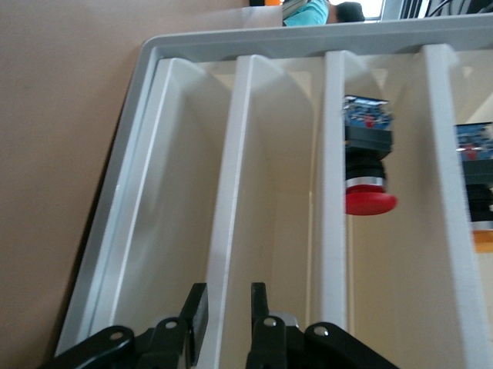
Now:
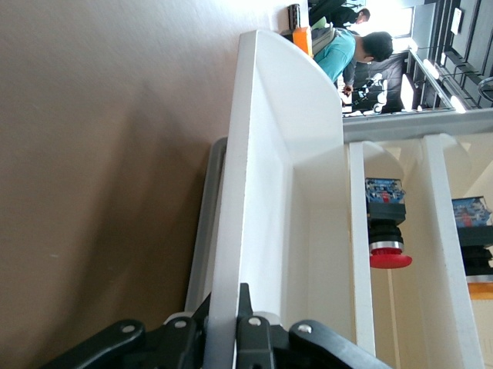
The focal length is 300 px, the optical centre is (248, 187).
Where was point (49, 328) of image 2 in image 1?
out of view
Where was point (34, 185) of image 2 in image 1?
out of view
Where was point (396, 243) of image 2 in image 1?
[378, 179]
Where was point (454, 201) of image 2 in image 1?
[456, 126]
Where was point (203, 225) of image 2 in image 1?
[120, 149]
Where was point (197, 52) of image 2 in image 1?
out of view
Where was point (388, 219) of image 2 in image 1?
[370, 149]
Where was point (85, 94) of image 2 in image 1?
out of view
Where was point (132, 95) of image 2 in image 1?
out of view
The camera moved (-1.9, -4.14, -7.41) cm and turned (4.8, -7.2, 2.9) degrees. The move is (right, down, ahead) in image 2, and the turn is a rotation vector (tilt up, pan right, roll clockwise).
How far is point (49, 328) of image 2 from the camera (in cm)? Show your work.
Match in image 1: out of view, so can't triangulate
Depth by eye ≈ 14.8 cm
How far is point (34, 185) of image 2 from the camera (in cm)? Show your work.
Match in image 1: out of view, so can't triangulate
Depth by eye ≈ 14.2 cm
